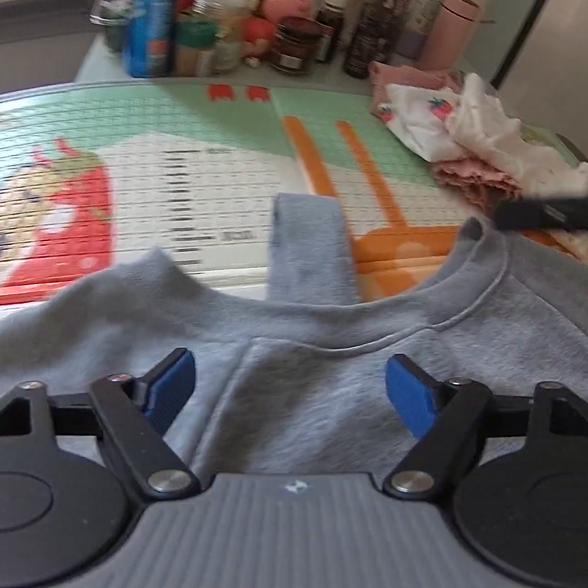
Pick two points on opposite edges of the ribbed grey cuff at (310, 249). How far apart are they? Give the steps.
Physical size ≈ 6.5 cm
Edge pixels: (268, 247), (350, 251)
Apparent size = √((350 − 268)² + (251 − 247)²) = 82 px
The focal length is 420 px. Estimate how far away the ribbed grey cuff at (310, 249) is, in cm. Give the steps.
Distance from the camera = focal length × physical size / apparent size = 420 × 6.5 / 82 = 33.3 cm
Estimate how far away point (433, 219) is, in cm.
42.2
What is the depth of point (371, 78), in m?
0.614
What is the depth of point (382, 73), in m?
0.526
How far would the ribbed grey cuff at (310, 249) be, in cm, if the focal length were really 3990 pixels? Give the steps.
Distance from the camera = focal length × physical size / apparent size = 3990 × 6.5 / 82 = 316.3 cm
